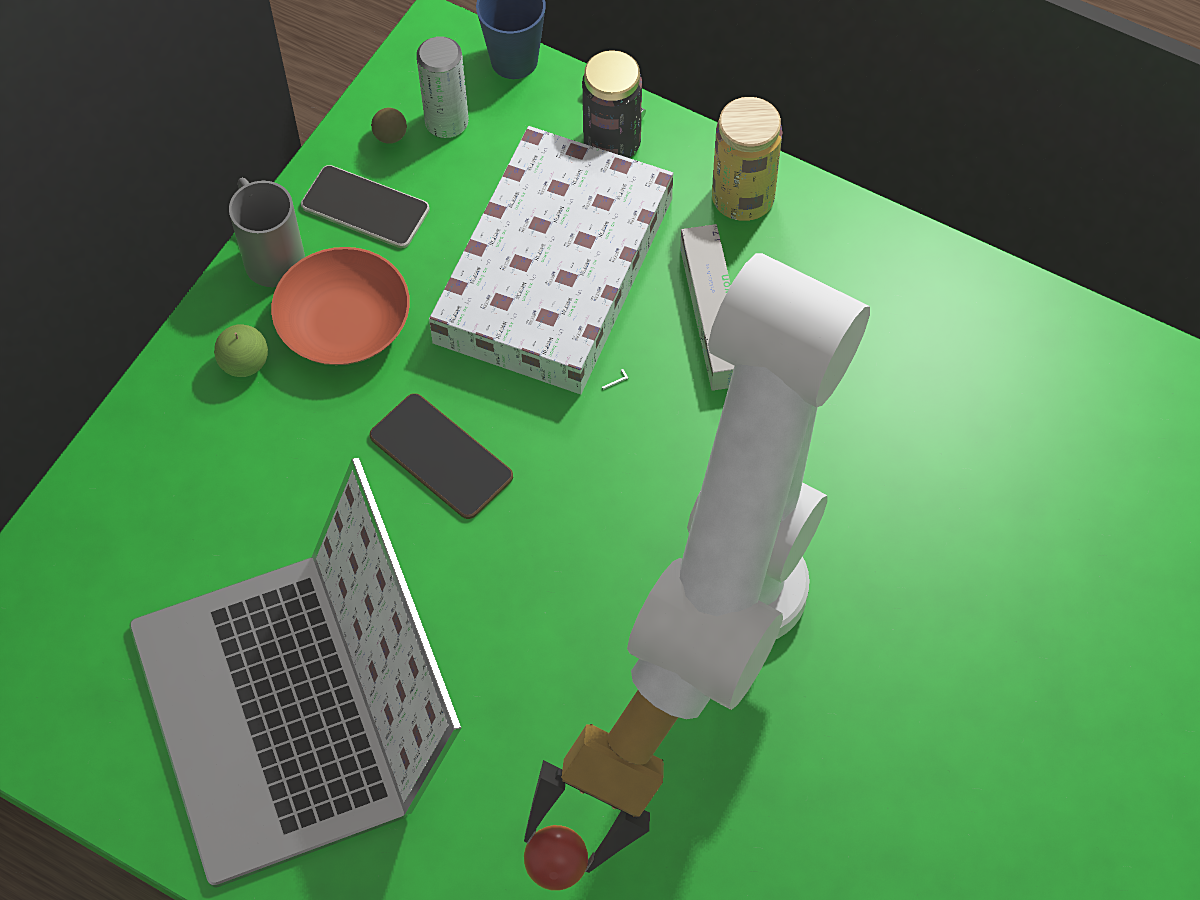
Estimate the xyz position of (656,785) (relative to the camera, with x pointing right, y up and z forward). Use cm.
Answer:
(5.2, -31.0, 195.5)

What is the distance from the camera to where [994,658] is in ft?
7.340

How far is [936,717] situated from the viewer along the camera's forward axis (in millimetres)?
2206

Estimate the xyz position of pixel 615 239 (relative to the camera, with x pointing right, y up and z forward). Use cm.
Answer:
(1.8, 24.1, 242.5)

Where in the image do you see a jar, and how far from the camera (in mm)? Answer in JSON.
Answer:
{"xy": [612, 103], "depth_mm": 2440}

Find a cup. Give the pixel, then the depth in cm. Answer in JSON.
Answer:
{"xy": [512, 34], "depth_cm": 251.1}

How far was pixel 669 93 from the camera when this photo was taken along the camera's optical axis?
2987 mm

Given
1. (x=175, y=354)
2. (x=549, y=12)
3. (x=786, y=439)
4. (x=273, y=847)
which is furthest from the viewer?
(x=549, y=12)

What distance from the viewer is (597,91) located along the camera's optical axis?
2428mm

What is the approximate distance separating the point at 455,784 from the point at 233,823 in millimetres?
228

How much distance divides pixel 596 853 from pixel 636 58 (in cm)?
133.1

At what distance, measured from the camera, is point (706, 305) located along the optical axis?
2399 millimetres

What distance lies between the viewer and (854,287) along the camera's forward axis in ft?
8.064

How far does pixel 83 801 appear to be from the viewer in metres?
2.169

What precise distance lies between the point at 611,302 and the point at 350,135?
0.423 meters

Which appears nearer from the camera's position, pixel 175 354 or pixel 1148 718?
pixel 1148 718

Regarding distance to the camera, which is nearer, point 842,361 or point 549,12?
point 842,361

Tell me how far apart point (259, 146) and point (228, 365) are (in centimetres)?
79.7

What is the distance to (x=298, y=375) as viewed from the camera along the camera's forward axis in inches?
94.76
